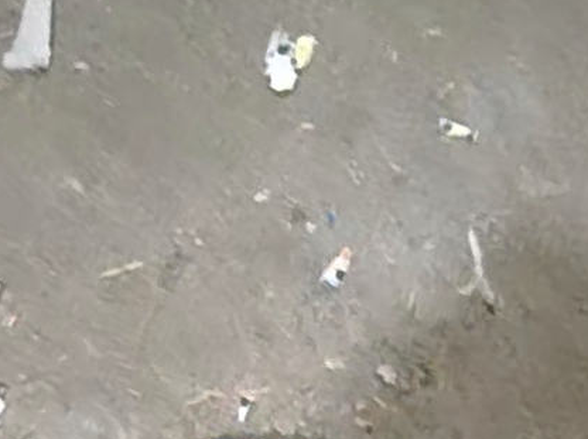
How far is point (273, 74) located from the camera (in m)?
0.75

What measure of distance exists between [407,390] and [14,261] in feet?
0.99

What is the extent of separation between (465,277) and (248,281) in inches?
6.32

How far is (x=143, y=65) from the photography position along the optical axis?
29.76 inches

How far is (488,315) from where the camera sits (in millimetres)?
653

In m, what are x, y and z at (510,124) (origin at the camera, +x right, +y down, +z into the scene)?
(0.174, -0.076, 0.727)

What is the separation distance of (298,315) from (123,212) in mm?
156

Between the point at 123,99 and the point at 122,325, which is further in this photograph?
the point at 123,99

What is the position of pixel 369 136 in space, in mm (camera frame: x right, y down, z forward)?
(61, -67, 728)

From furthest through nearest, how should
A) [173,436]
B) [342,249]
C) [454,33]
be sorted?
[454,33] → [342,249] → [173,436]

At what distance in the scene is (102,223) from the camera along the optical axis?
2.237ft

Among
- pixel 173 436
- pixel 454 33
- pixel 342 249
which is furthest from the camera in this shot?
pixel 454 33

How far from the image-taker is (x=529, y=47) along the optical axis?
0.76m

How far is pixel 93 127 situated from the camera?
72.5 cm

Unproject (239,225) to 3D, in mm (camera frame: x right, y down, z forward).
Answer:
(-41, 4, 689)

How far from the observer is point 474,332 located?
649 millimetres

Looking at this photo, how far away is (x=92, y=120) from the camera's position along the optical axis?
28.60 inches

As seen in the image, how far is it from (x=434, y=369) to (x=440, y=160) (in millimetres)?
173

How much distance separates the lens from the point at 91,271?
664mm

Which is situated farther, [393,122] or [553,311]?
[393,122]

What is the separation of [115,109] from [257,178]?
130 millimetres

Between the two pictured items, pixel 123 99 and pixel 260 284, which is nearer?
pixel 260 284

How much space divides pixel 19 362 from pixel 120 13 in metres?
0.32
